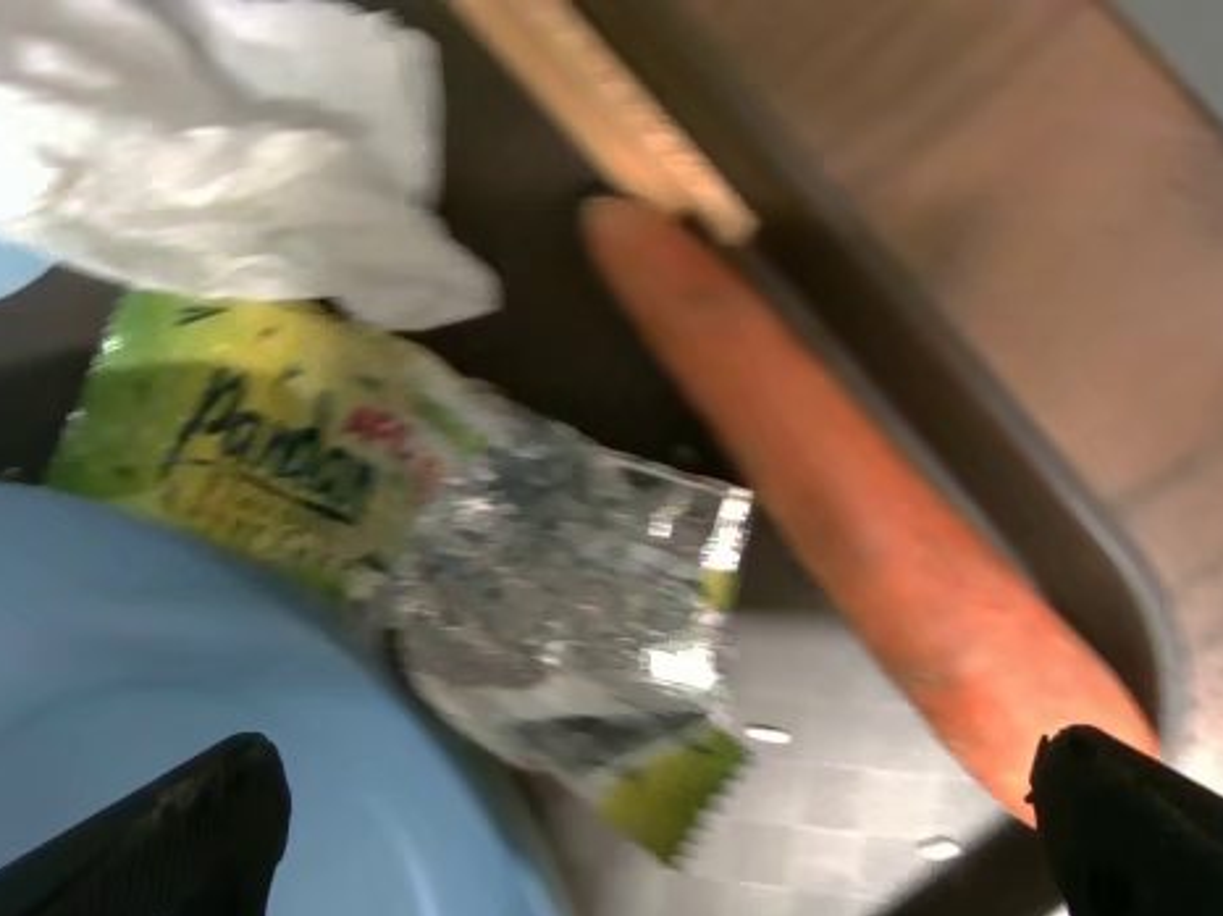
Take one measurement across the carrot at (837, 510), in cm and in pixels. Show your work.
Real span: about 2.4 cm
Endpoints: (793, 552), (900, 451)
Apparent span = sqrt((900 - 793)^2 + (552 - 451)^2) = 147 px
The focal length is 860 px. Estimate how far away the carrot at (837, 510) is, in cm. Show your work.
Depth = focal length * real span / apparent span = 860 * 2.4 / 147 = 14.0 cm
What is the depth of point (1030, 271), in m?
0.158
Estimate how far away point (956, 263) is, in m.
0.160
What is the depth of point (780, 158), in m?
0.157
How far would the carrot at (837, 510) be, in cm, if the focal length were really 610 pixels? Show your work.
Depth = focal length * real span / apparent span = 610 * 2.4 / 147 = 10.0 cm
